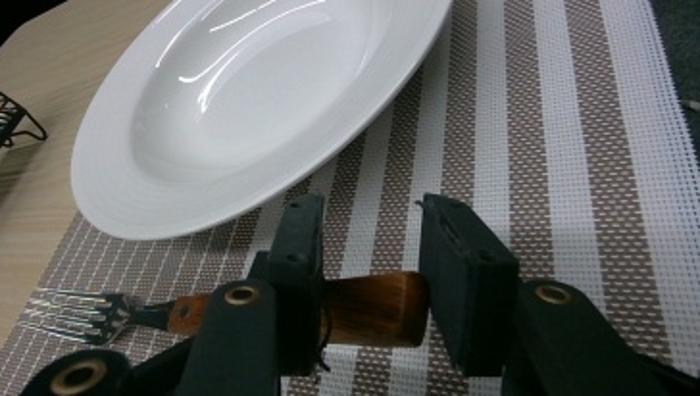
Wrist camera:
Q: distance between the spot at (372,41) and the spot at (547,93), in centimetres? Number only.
8.2

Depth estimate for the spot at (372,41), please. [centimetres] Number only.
19.5

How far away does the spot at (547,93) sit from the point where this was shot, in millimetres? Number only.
152

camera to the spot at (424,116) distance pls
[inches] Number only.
6.7

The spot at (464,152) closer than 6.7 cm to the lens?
Nope

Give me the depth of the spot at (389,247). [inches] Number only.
5.8

